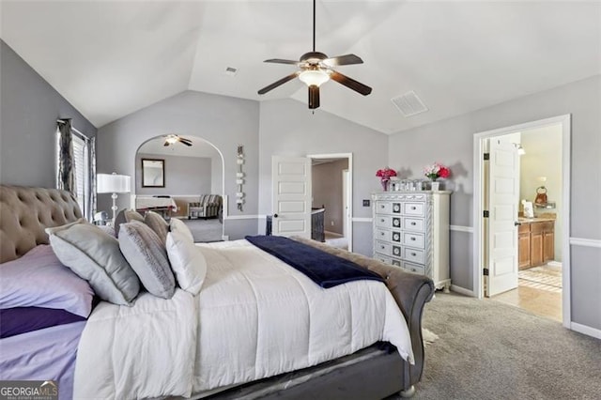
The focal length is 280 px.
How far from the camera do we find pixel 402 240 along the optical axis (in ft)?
13.5

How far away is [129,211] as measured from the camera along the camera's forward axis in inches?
96.2

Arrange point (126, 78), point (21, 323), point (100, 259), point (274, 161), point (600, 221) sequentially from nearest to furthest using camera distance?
1. point (21, 323)
2. point (100, 259)
3. point (600, 221)
4. point (126, 78)
5. point (274, 161)

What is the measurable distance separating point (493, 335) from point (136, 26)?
4.35 metres

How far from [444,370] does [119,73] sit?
13.8 ft

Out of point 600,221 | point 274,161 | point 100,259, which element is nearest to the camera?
point 100,259

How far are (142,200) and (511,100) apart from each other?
897 centimetres

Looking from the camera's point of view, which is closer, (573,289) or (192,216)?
(573,289)

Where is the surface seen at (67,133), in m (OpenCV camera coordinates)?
(-2.34, -0.66, 2.81)

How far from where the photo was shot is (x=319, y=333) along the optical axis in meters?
1.59

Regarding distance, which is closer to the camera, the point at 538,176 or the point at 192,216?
the point at 538,176

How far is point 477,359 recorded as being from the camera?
2279mm

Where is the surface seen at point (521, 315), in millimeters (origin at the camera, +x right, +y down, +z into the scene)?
(2479, 1290, 3145)

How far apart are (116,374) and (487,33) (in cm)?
370

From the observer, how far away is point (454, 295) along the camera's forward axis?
3812 millimetres

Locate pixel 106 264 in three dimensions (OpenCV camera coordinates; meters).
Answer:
(-0.99, 0.33, 1.43)

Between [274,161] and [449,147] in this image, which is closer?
[449,147]

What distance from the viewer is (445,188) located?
4.13 m

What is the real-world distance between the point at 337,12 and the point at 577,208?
10.1 ft

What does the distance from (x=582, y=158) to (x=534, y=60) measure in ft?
3.48

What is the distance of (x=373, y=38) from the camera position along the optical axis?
3.19 metres

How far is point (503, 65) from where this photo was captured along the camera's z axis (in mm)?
2904

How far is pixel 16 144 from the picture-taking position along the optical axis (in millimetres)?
2084
